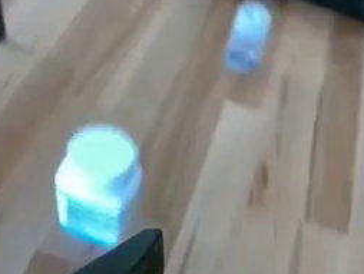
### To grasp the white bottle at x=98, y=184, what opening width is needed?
5.0 cm

